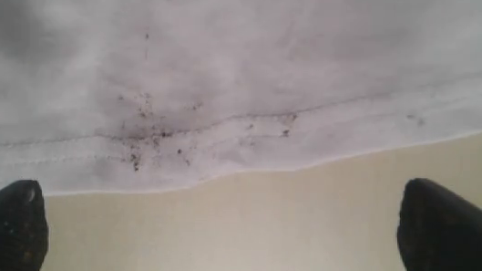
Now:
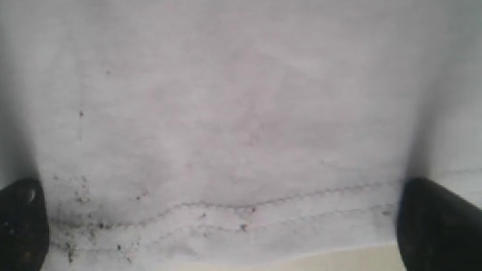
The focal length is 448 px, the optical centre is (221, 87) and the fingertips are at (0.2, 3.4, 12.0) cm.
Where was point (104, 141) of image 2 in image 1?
[165, 61]
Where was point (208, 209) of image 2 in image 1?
[254, 120]
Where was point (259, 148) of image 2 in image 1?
[297, 62]
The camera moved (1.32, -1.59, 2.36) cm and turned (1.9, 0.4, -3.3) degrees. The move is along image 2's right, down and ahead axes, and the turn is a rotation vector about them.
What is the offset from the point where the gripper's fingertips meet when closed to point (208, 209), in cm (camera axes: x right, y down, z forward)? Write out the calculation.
Match in image 1: (254, 120)
Lens distortion: small
Without the rotation = (254, 120) rotated by (-1.9, -0.4, 3.3) degrees = (249, 137)
Parallax in y = 137 - 209 = -72 px
Pixels from centre = 137 - 87 = 50 px
Depth = (focal length · move down - pixels from centre · move ahead) / parallax = (448 · (-1.59) - 50 · 2.36) / (-72) = (-712.32 - 118) / (-72) = -830.32 / (-72) = 11.5 cm
Right of the camera = (x - centre x) · depth / focal length = (208 - 221) · 11.5 / 448 = -0.3 cm
Down from the camera = (y - centre y) · depth / focal length = (209 - 87) · 11.5 / 448 = 3.1 cm
Offset = (right, down, depth) - fingertips = (-0.3, 3.1, 11.5) - (0.2, 3.4, 12.0) = (-0.5, -0.3, -0.5) cm
Would the fingertips close on that exact spot? yes
